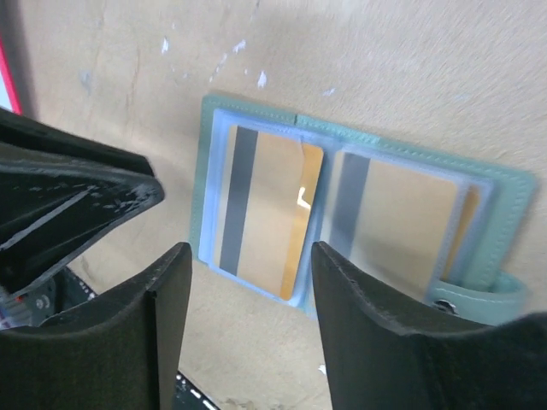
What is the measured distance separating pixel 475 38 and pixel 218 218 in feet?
0.485

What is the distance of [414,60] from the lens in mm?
153

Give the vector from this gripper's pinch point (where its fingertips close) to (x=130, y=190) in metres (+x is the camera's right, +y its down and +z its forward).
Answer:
(-0.056, -0.025, 0.016)

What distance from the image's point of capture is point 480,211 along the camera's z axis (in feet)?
0.504

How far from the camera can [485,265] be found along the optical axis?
157 millimetres

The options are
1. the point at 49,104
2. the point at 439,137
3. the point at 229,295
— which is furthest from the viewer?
the point at 49,104

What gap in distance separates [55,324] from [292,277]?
0.139 meters

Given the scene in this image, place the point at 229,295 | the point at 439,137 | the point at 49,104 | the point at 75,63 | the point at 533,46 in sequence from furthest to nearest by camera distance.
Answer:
the point at 49,104
the point at 75,63
the point at 229,295
the point at 439,137
the point at 533,46

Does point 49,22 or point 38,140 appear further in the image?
point 49,22

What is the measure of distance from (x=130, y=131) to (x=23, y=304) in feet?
0.894

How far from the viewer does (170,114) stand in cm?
22.8

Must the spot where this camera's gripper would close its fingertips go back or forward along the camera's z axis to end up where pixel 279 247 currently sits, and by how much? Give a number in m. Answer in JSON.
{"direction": "forward", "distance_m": 0.047}

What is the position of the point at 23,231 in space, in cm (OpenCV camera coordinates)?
(-10.2, 1.1, 14.5)

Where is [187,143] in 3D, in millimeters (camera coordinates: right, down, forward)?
(-53, -37, 226)

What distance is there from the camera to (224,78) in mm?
201

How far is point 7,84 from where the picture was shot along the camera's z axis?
28.6 cm

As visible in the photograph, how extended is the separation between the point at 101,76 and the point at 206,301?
0.172 m

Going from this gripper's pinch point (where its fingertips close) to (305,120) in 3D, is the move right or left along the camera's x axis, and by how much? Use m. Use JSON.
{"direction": "right", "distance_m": 0.025}

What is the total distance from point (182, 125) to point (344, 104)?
0.336 feet

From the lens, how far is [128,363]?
0.241 ft

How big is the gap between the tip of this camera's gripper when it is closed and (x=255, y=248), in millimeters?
57

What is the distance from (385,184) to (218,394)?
8.02 inches

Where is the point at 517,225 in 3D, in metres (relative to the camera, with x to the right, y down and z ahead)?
(0.095, 0.008, 0.148)

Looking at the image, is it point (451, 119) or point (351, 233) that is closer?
point (451, 119)

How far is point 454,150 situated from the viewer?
154mm

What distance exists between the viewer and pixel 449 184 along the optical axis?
0.513 ft
